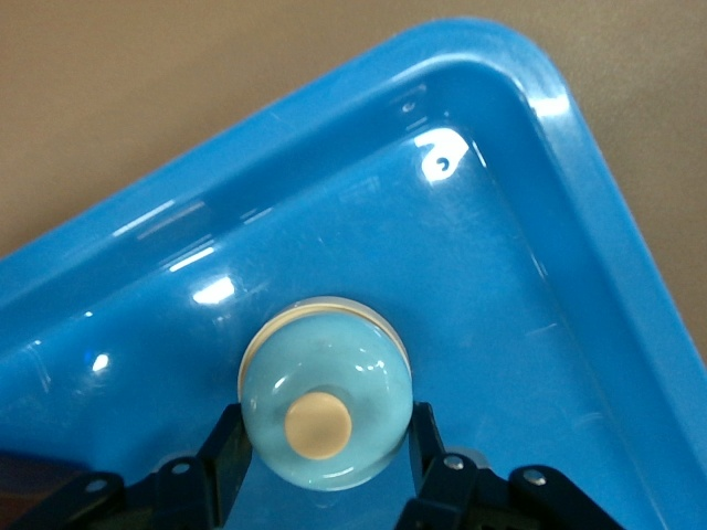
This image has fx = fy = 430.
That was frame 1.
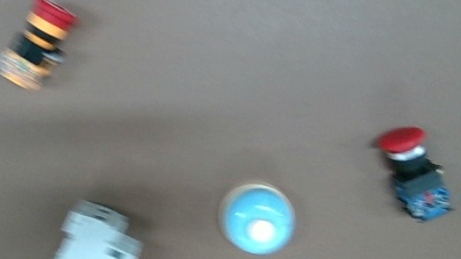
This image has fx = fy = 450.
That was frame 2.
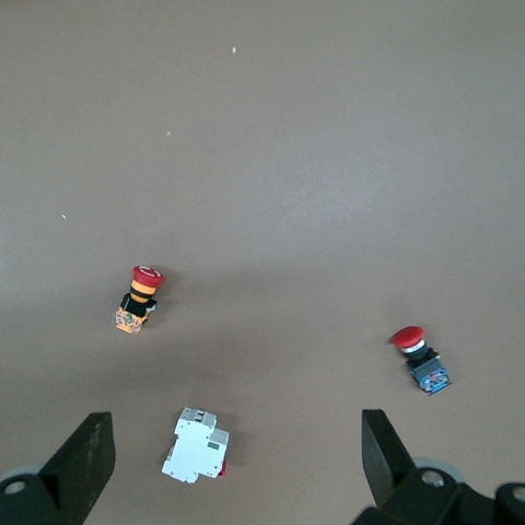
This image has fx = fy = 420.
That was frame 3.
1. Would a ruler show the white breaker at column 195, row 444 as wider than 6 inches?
Nope.
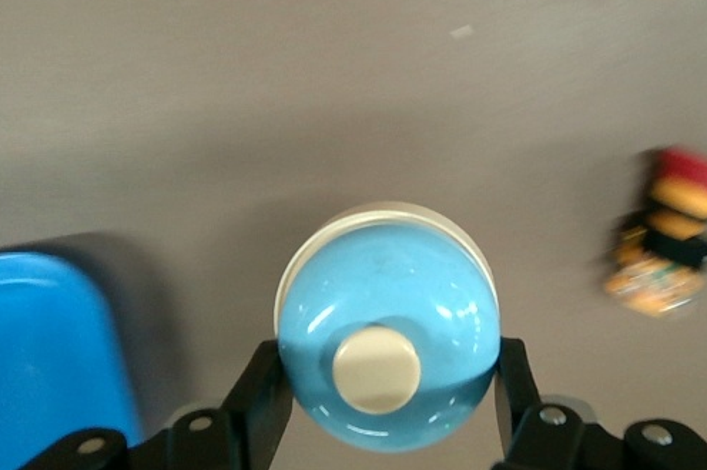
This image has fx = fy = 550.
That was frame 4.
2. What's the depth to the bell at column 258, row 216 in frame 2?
Roughly 15.1 inches.
